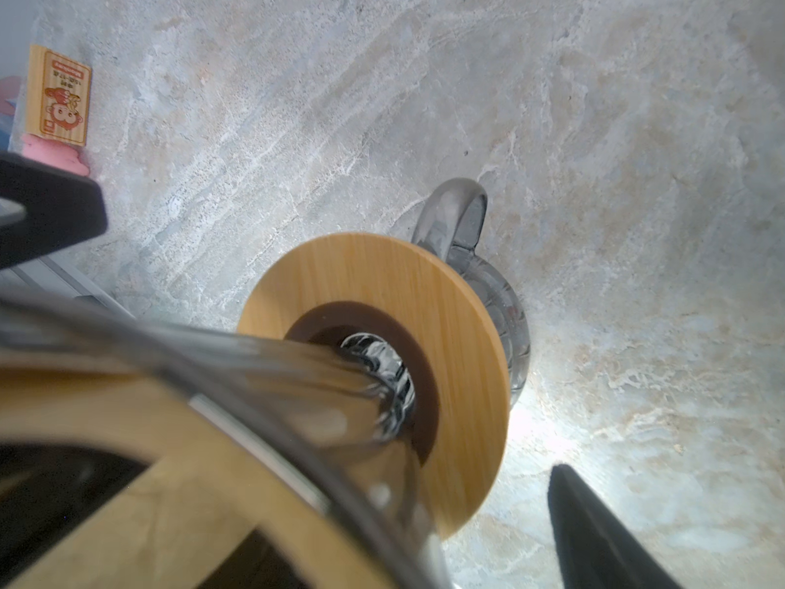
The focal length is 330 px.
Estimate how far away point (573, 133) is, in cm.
18.2
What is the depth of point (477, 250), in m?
0.200
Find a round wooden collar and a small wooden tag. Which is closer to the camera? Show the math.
Round wooden collar: pixel (401, 276), depth ≈ 9.9 cm
Small wooden tag: pixel (57, 97), depth ≈ 25.7 cm
Comparison: 9.9 < 25.7
Answer: round wooden collar
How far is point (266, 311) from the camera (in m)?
0.113
